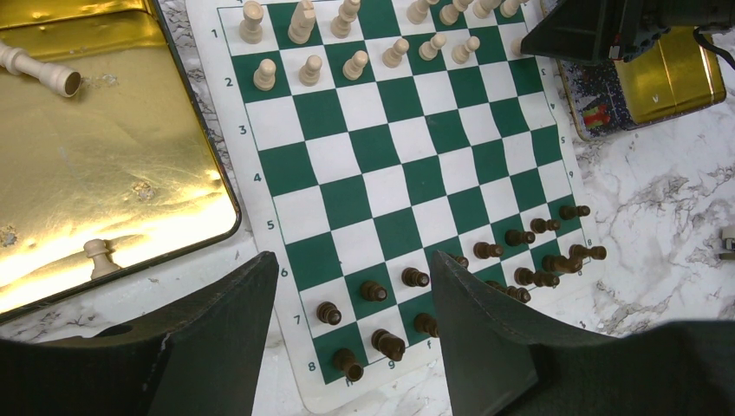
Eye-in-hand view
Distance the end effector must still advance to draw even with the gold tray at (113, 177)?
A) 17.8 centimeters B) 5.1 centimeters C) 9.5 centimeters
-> C) 9.5 centimeters
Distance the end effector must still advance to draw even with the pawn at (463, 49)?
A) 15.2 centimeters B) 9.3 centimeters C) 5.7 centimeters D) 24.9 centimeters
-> D) 24.9 centimeters
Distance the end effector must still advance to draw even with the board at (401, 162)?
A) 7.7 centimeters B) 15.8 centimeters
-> B) 15.8 centimeters
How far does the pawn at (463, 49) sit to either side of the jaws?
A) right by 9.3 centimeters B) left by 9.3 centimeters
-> A) right by 9.3 centimeters
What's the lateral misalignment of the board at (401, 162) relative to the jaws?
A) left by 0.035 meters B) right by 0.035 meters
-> B) right by 0.035 meters
